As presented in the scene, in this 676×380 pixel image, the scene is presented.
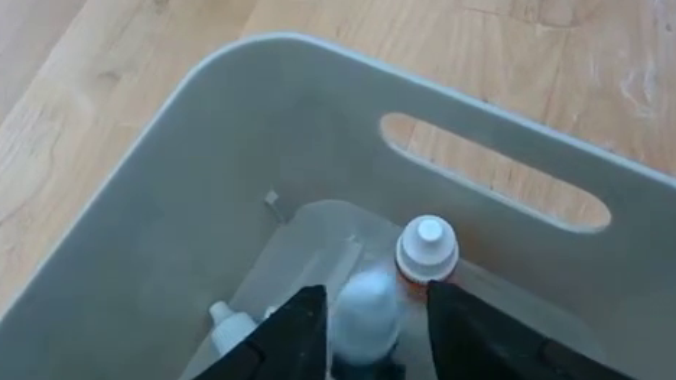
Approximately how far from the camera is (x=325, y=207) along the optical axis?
17.5 cm

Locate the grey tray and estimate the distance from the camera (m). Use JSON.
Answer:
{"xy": [299, 122], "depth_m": 0.133}

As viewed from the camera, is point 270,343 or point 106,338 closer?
point 270,343

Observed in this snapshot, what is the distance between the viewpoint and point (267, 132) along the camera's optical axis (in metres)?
0.135

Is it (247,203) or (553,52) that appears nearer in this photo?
(247,203)

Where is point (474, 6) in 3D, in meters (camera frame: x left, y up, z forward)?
(-0.060, 0.081, 0.212)

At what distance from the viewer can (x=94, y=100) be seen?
22.0 centimetres

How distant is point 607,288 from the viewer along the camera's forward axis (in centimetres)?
12.5

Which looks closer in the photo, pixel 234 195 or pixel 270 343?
pixel 270 343

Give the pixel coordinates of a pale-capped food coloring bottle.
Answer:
(363, 318)

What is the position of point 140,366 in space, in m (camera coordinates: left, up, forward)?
(0.060, -0.053, 0.138)

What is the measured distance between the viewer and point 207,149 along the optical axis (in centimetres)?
12.4

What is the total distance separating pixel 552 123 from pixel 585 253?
80 millimetres

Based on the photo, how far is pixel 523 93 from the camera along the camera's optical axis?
0.190m

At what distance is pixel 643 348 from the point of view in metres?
0.128

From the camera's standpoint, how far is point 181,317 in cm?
14.7

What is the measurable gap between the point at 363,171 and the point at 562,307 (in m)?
0.077

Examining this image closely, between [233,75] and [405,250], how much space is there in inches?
2.47

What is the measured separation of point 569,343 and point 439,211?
0.196ft
